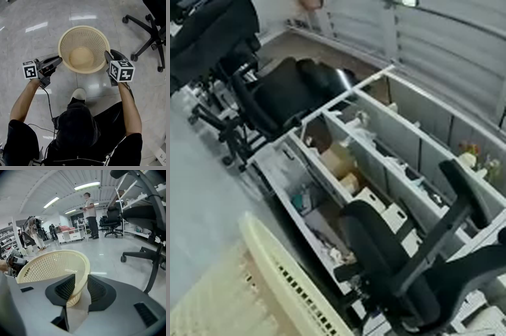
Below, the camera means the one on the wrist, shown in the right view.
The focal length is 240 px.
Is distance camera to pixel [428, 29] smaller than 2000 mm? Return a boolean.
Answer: False
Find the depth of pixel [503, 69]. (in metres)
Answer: 2.473
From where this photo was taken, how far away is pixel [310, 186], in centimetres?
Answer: 213.3
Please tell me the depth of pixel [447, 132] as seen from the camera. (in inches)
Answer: 94.7
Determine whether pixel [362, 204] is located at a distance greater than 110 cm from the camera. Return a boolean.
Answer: False
